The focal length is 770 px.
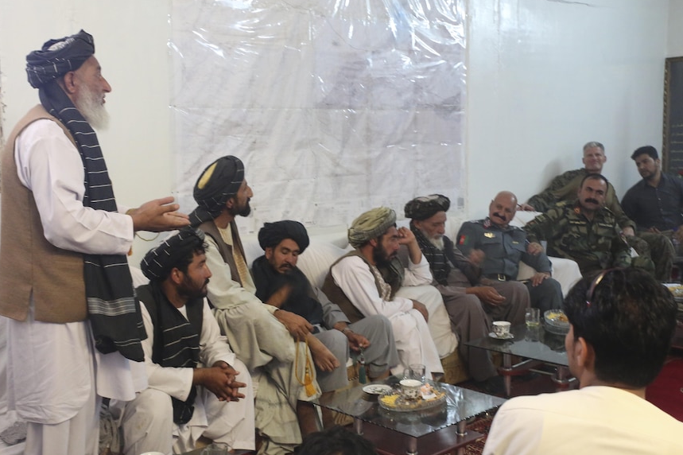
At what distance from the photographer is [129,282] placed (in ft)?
8.28

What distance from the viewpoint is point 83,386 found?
8.29 feet

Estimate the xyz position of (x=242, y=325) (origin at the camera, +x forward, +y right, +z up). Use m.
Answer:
(3.45, -0.44, -0.44)

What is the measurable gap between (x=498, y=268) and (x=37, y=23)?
310 cm

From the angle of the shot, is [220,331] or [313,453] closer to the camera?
[313,453]

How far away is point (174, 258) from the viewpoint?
3099 mm

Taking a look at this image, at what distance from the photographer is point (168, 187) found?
4102 millimetres

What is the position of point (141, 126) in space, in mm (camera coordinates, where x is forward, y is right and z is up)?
(3965, -1037, 524)

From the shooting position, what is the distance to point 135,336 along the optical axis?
2523 mm

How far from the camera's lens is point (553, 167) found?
6.86 m

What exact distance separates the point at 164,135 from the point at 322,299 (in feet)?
3.98

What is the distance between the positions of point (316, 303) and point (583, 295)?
2649 mm

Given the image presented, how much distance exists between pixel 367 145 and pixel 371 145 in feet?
0.13

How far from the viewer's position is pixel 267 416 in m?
3.46

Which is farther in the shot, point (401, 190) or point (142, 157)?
point (401, 190)

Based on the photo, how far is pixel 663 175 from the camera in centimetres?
698

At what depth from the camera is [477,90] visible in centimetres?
602

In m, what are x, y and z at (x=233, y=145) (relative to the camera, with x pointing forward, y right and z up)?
(4.38, -0.62, 0.47)

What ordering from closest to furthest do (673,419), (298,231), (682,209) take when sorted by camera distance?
(673,419) < (298,231) < (682,209)

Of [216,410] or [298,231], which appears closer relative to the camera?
[216,410]

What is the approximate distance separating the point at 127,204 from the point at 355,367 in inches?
56.6

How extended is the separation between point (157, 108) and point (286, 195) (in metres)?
1.01

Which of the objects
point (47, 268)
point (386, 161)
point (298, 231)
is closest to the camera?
point (47, 268)
